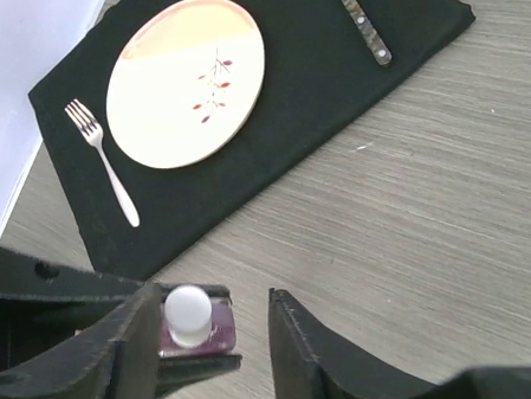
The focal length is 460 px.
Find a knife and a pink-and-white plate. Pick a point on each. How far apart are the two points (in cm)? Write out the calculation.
Knife: at (356, 15), depth ≈ 44.8 cm
Pink-and-white plate: at (186, 81), depth ≈ 53.3 cm
Offset in the image plane ≈ 17.5 cm
Depth offset = 53.3 − 44.8 = 8.5 cm
Total distance = √(offset in the image plane² + depth offset²) = √(17.5² + 8.5²) = 19.5 cm
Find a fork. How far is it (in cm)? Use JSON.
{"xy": [103, 161], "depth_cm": 57.3}
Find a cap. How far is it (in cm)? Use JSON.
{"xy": [188, 311], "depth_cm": 15.3}
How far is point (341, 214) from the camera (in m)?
0.435
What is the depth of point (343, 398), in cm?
6.4
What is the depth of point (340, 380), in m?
0.075
